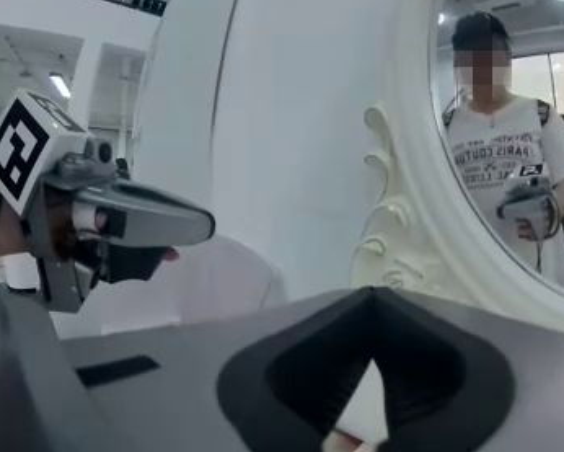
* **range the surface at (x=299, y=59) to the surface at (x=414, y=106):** 36 cm
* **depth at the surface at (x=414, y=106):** 22 cm
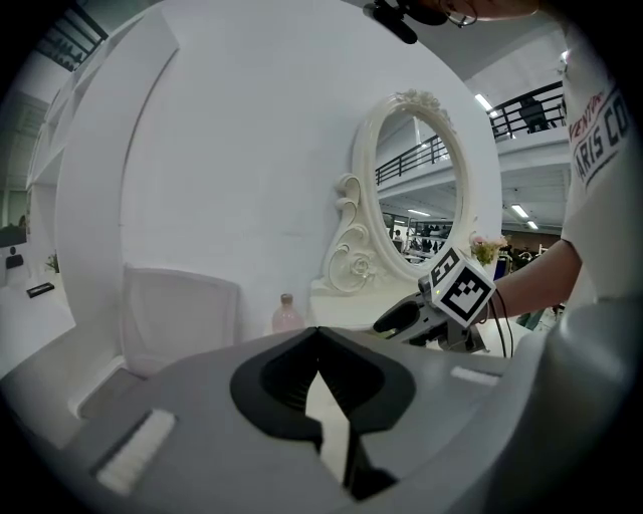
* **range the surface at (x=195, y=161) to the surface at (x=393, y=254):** 63 cm
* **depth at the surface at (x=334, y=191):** 40 cm
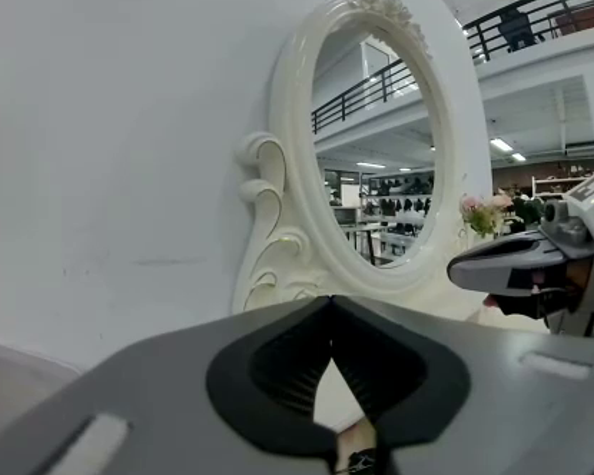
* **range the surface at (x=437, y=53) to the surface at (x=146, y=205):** 89 cm
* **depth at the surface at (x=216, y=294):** 30 cm
